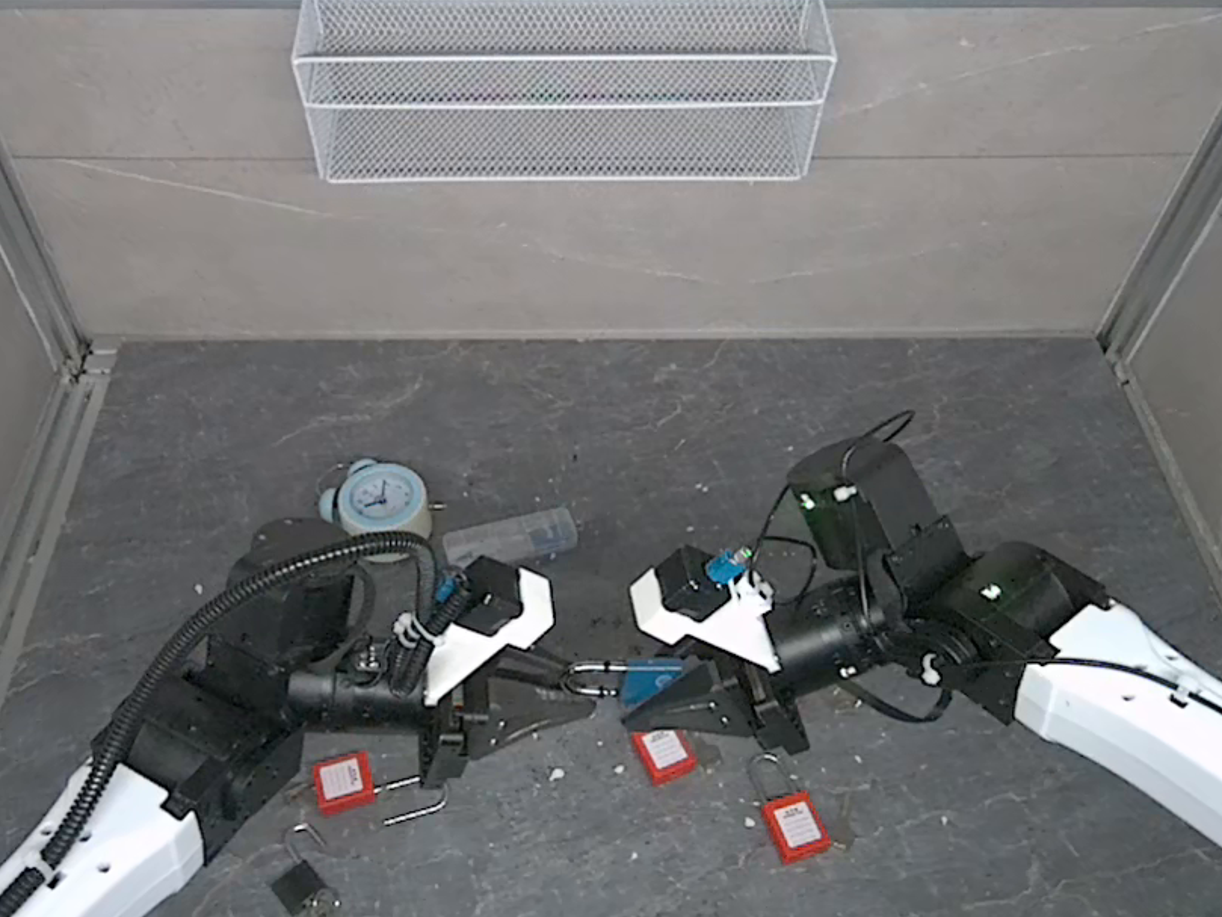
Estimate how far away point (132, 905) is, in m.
0.503
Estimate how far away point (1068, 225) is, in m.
1.149
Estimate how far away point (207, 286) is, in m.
1.204
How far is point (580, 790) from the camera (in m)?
0.906
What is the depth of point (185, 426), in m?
1.159
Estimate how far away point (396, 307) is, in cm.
124.3
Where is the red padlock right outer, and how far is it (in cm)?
(798, 830), 87.1 cm
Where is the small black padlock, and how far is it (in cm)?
(302, 890), 85.2 cm
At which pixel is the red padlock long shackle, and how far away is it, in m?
(342, 784), 0.892 m
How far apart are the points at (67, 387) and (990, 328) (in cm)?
106.2
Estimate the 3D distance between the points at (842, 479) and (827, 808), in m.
0.418
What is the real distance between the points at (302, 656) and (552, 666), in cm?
15.8
